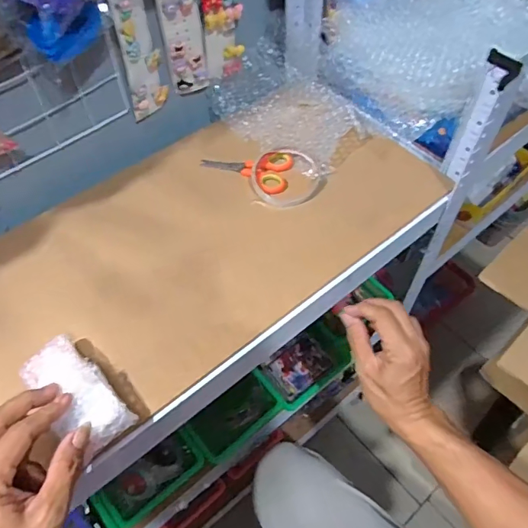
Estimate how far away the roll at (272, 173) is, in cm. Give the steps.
Opposite edges: (249, 178), (325, 178)
Real size ≈ 9.3 cm
Apparent size = 325 - 249 = 76 px
Focal length ≈ 460 px
Distance from the camera = focal length * real size / apparent size = 460 * 9.3 / 76 = 56.3 cm
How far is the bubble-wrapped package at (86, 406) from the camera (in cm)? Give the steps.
Opposite edges: (38, 352), (110, 442)
Real size ≈ 10.0 cm
Apparent size = sqrt((110 - 38)^2 + (442 - 352)^2) = 115 px
Distance from the camera = focal length * real size / apparent size = 460 * 10.0 / 115 = 40.0 cm
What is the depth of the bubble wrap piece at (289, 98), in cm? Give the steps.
Opposite edges: (225, 78), (333, 168)
Real size ≈ 18.6 cm
Apparent size = sqrt((333 - 225)^2 + (168 - 78)^2) = 141 px
Distance from the camera = focal length * real size / apparent size = 460 * 18.6 / 141 = 60.7 cm
